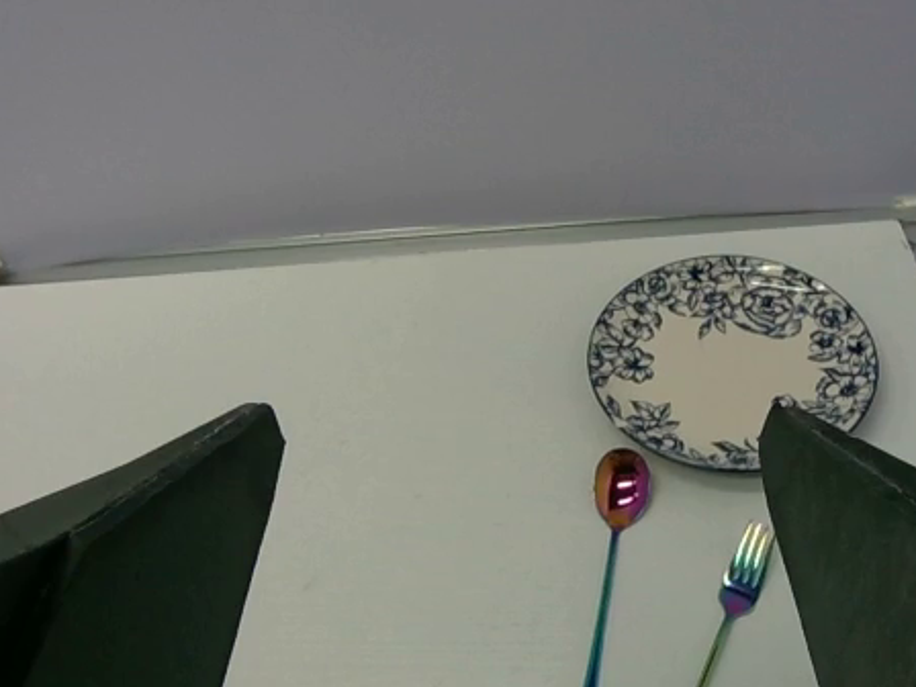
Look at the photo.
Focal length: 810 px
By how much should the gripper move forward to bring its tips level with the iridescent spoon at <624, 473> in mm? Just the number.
197
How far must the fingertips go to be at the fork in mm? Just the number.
419
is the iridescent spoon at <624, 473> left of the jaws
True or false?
false
